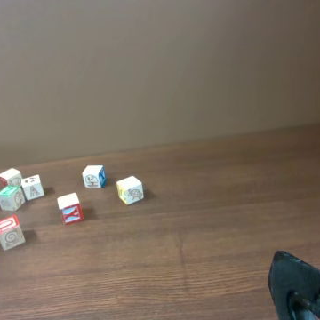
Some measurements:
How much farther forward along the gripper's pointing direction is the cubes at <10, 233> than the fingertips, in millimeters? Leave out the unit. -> 241
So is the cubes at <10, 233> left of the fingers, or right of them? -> left
